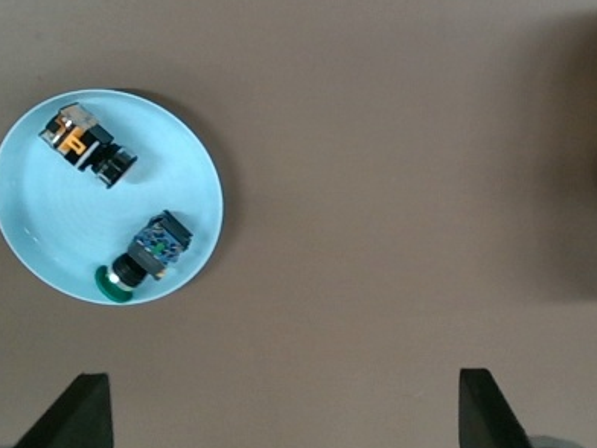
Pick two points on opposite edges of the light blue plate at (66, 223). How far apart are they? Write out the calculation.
Physical size ≈ 18.1 cm
Edge pixels: (32, 271), (182, 122)
Size in pixels = √((182 - 32)² + (271 - 122)²) = 211 px
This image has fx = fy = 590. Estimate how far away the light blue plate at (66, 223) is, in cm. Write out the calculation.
Depth = focal length × physical size / size in pixels = 590 × 18.1 / 211 = 50.6 cm
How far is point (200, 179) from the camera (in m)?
0.488
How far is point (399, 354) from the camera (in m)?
0.546
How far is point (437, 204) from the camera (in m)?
0.506
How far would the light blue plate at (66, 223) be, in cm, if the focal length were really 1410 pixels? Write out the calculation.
Depth = focal length × physical size / size in pixels = 1410 × 18.1 / 211 = 121.0 cm
